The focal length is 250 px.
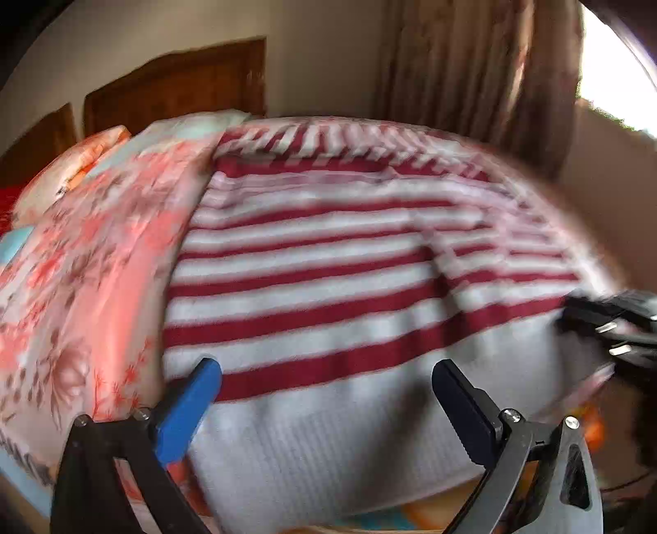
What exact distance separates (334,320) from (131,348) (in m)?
0.127

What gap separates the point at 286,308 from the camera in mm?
141

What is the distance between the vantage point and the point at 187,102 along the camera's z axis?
115.3cm

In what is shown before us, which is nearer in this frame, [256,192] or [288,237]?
[288,237]

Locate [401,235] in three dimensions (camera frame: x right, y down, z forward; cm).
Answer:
(5.9, -3.9, 18.7)

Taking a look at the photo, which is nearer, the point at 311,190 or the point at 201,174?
the point at 311,190

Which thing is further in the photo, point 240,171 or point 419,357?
point 240,171

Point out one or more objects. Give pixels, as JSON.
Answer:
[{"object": "floral bedspread", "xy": [82, 263]}]

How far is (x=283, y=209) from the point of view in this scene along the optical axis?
7.83 inches

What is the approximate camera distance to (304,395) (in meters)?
0.109

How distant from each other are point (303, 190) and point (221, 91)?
1647 mm

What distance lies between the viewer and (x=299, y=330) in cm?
13.2

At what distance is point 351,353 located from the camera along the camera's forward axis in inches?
4.89

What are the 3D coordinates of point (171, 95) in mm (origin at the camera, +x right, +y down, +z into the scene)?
(-1034, -1268, 1079)

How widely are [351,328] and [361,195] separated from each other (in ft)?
0.443

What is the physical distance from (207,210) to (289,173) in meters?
0.097

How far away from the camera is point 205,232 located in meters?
0.180

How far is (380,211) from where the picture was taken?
0.206 metres
